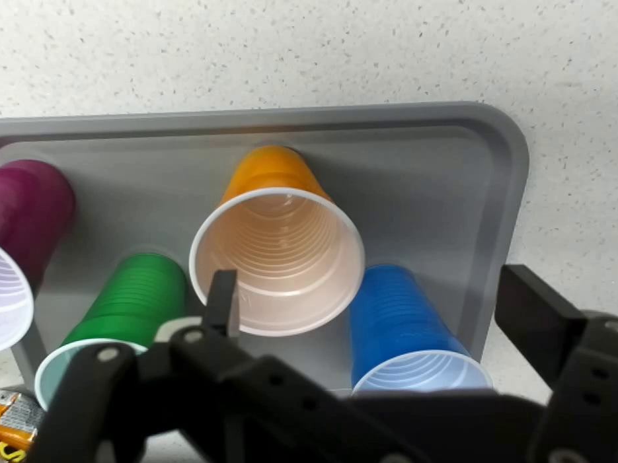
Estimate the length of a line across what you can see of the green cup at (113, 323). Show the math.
Physical span ≈ 13.6 cm
Edge pixels: (35, 393), (178, 265)
Span in pixels = √((178 − 35)² + (393 − 265)²) = 192 px
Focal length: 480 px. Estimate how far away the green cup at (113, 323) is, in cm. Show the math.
Depth = focal length × physical span / span in pixels = 480 × 13.6 / 192 = 34.0 cm
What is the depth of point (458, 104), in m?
0.330
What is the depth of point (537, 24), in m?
0.313
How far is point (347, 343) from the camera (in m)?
0.446
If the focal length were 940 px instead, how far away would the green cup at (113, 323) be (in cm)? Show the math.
Depth = focal length × physical span / span in pixels = 940 × 13.6 / 192 = 66.6 cm
